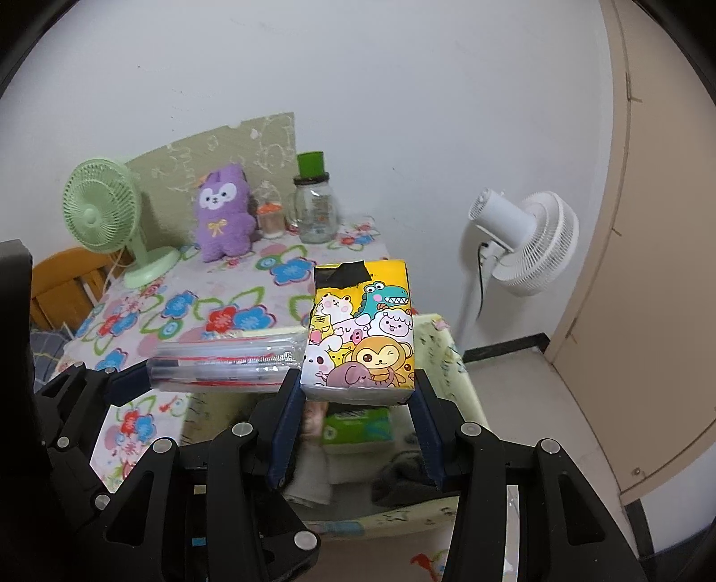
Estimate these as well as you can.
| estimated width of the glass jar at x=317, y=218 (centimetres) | 7.8 |
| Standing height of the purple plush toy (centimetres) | 16.0 |
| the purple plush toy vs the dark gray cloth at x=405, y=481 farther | purple plush toy |
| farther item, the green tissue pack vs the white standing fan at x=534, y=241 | white standing fan |
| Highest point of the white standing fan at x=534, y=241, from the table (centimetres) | 9.2 |
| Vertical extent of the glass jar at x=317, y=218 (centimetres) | 12.0 |
